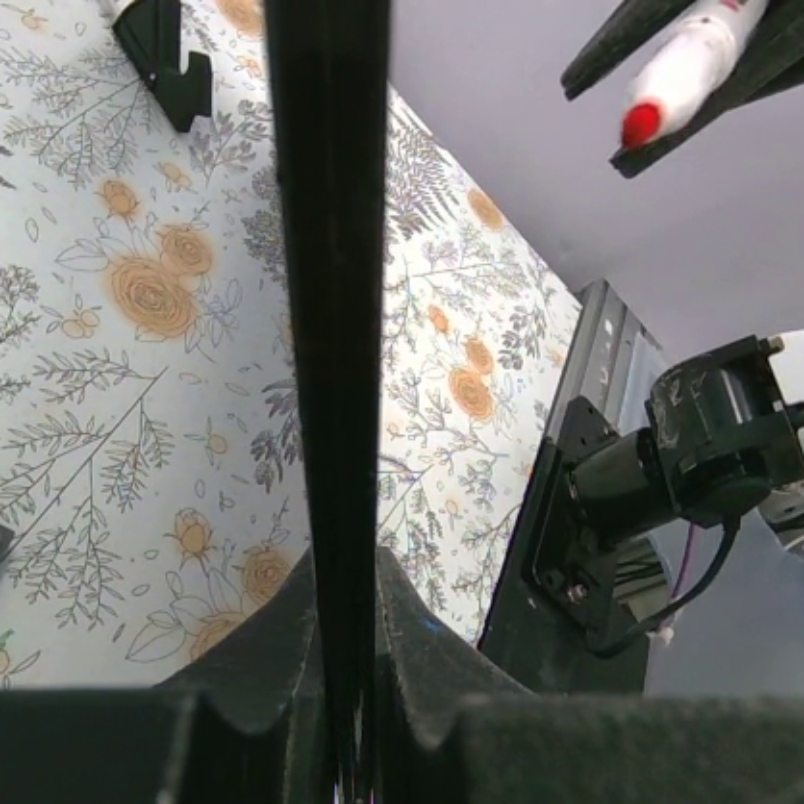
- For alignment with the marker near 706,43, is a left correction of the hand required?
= nope
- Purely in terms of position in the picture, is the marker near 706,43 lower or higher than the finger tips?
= higher
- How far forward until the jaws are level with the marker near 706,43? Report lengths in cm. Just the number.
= 1.4
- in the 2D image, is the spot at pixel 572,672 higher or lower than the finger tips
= lower
